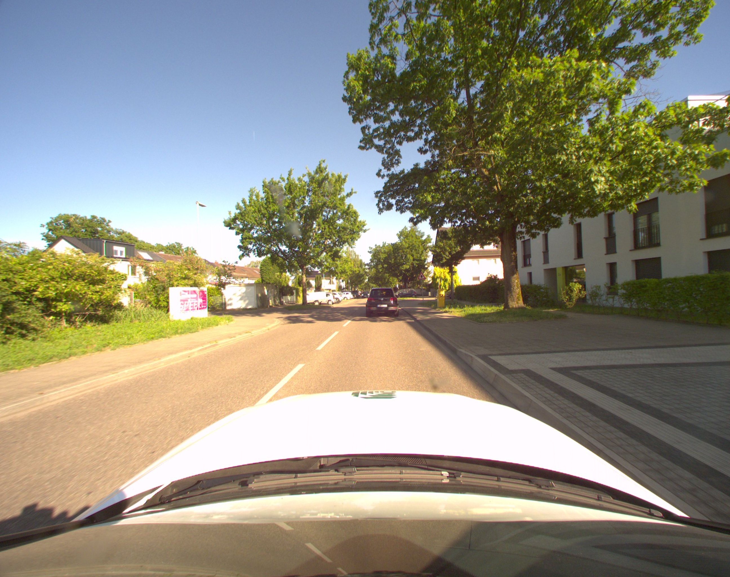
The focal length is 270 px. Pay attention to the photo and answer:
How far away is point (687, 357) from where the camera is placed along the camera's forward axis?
4.45 meters

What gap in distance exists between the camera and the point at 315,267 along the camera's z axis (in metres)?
27.2

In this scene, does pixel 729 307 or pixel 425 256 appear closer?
pixel 729 307

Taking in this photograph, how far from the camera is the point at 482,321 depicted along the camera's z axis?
10173 mm

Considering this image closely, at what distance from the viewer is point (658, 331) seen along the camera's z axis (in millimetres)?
6586

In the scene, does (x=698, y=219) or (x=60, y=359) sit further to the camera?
(x=698, y=219)

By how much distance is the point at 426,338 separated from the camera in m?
8.24

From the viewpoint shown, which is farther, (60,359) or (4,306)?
(4,306)

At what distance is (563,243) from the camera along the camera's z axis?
766 inches

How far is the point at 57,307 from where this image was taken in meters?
9.19

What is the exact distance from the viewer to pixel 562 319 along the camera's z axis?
31.2 ft

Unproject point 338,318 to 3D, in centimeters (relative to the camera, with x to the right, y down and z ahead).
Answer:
(-171, 169, 1463)

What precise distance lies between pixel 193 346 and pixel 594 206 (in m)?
16.1

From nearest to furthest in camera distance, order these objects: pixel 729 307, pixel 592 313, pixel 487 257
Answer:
pixel 729 307 → pixel 592 313 → pixel 487 257

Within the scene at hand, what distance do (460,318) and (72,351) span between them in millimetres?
12384

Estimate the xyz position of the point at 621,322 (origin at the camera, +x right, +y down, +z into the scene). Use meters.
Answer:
(7.41, 1.04, 8.05)

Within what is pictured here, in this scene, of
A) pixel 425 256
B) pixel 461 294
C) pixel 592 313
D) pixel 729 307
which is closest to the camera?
pixel 729 307

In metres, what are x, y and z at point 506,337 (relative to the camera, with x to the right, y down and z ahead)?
(3.52, 1.29, 7.06)

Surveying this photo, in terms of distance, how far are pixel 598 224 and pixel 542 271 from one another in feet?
19.6

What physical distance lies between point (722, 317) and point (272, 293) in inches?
1096

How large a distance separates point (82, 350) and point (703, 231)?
72.2 feet

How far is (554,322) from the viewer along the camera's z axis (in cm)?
894

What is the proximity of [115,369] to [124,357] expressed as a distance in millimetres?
1262
